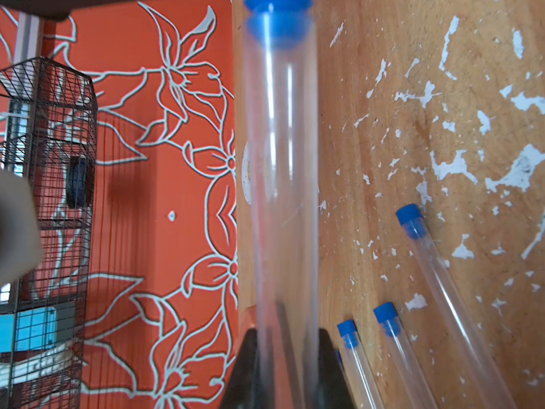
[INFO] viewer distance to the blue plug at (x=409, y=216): 193 millimetres
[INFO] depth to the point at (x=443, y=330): 184 millimetres
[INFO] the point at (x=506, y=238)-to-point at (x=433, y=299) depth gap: 43 millimetres
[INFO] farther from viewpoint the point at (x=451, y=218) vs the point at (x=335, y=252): the point at (x=335, y=252)
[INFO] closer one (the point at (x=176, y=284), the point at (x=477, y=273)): the point at (x=477, y=273)
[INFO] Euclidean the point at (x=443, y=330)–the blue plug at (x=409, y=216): 72 millimetres
